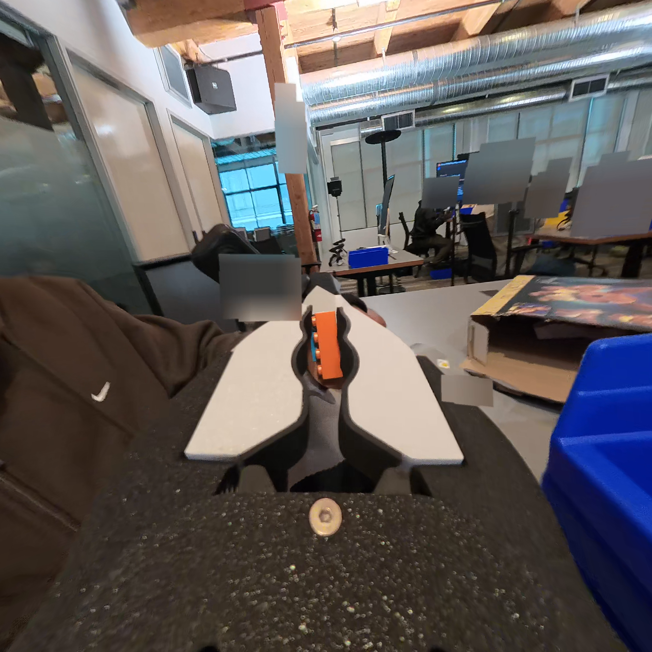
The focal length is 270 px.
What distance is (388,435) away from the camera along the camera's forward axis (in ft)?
0.226

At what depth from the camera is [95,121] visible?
2064mm

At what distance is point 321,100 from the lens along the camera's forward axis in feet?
13.670

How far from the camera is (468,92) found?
450.9 cm

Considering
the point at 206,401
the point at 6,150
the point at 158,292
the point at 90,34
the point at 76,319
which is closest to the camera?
the point at 206,401

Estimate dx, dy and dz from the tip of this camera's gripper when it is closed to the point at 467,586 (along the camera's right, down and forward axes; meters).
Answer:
(0.022, 0.049, -0.102)

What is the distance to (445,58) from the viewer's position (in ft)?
12.276

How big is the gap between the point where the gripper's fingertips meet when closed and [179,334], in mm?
389

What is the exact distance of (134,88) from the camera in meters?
2.374

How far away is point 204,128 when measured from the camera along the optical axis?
374.5cm

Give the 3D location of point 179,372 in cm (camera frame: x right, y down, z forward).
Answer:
(-22.6, 7.2, 42.2)

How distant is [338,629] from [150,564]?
31 millimetres

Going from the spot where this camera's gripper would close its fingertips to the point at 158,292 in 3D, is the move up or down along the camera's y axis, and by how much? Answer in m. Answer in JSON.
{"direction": "up", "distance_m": 0.092}

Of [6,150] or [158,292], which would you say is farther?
[6,150]

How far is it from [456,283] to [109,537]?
11.644ft

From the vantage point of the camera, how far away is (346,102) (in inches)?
178.55

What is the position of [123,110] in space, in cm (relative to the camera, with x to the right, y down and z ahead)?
(-175.0, -186.5, 236.8)

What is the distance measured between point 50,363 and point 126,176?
279.5 cm

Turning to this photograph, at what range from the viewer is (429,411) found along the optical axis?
0.075 meters

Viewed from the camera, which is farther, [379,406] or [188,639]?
[379,406]

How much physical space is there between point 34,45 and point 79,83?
0.242 m

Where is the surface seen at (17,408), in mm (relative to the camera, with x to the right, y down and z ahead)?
(-254, 68, 226)

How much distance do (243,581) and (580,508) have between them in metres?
0.167

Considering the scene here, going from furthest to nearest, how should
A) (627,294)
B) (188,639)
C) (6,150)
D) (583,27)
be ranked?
(583,27)
(6,150)
(627,294)
(188,639)

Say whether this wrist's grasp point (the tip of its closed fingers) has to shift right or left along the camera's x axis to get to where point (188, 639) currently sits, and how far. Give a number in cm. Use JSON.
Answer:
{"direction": "left", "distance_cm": 1.8}

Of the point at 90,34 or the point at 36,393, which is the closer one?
the point at 36,393

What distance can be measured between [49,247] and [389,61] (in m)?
4.560
